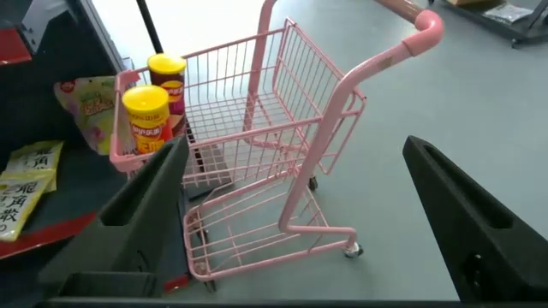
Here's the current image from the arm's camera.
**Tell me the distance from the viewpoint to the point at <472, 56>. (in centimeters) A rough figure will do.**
205 centimeters.

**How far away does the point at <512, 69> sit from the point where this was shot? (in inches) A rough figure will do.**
76 inches.

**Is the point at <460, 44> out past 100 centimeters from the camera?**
Yes.

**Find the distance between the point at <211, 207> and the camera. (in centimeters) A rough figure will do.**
116 centimeters.

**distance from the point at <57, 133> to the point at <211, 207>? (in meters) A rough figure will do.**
0.58 meters.

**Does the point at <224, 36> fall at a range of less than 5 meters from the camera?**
Yes.

